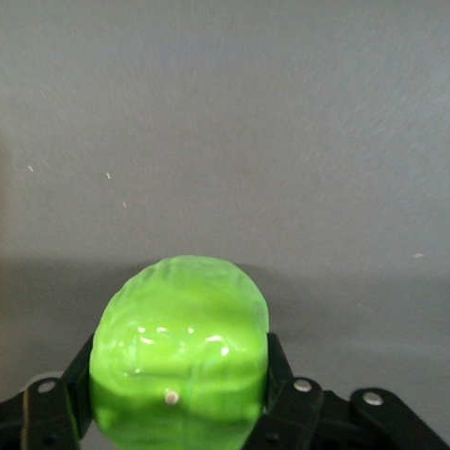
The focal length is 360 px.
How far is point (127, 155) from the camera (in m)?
0.192
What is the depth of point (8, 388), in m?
0.204
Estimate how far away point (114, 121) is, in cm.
19.1
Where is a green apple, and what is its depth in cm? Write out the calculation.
Pixel: (180, 358)
Opposite edges: (91, 352), (266, 352)
Size in pixels = 266 − 91 = 175 px
Actual size ≈ 6.0 cm
Depth = focal length × actual size / size in pixels = 360 × 6.0 / 175 = 12.3 cm
